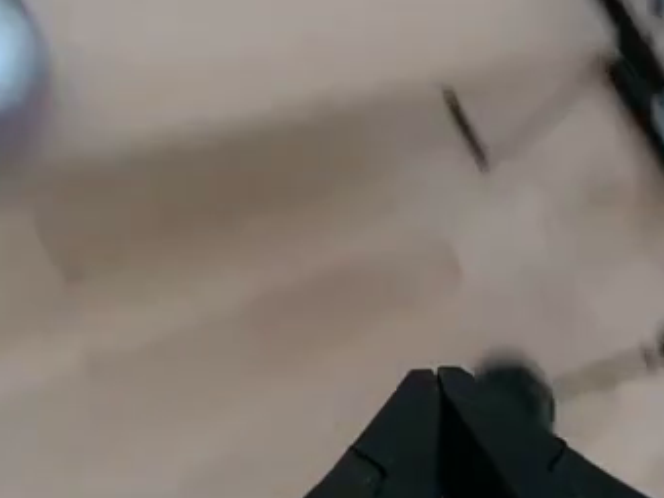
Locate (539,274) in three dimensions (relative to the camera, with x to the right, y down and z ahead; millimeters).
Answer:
(164, 20, 489)

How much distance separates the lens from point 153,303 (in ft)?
1.190

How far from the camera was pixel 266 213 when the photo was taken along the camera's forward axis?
0.414 meters

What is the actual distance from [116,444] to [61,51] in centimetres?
19.4

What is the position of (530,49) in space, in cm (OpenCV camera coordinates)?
(11.1, -11.1, 35.2)

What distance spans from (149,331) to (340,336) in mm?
116

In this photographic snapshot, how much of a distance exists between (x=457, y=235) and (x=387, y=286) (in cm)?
7.9

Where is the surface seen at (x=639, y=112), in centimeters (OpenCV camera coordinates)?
(30.7, -13.7, 61.8)

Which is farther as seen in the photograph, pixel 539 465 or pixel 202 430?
pixel 202 430

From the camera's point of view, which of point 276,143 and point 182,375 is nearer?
point 182,375

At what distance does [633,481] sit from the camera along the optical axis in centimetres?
44.6

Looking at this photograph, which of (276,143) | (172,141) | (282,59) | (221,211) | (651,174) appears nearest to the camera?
(172,141)

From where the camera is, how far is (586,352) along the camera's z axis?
0.477m

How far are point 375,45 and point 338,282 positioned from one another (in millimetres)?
163

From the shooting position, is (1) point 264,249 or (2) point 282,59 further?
(1) point 264,249

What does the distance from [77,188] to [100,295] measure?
0.066 meters

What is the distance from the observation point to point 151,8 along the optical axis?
0.261 meters

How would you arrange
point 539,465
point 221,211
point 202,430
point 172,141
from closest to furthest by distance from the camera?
point 539,465 → point 172,141 → point 202,430 → point 221,211

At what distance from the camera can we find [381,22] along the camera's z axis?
0.312 metres

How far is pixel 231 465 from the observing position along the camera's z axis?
343 millimetres

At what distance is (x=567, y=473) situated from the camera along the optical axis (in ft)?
0.212

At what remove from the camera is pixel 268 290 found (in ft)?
1.291

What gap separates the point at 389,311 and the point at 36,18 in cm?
26.5
